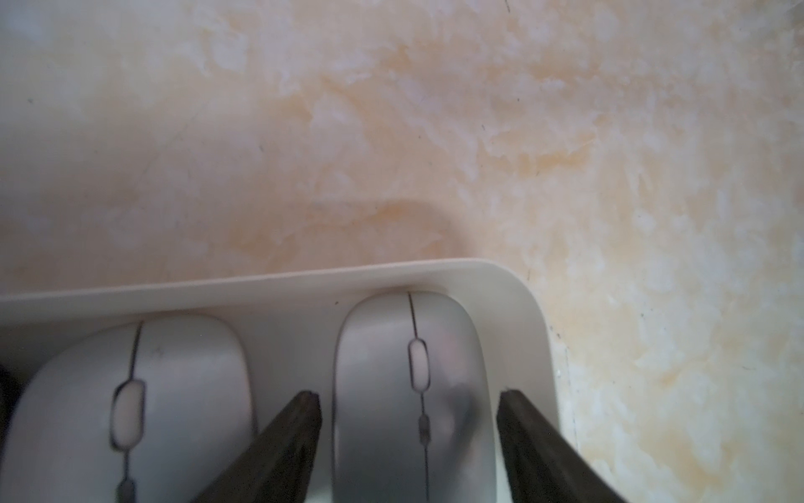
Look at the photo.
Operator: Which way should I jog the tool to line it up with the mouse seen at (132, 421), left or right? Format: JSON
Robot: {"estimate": "left"}
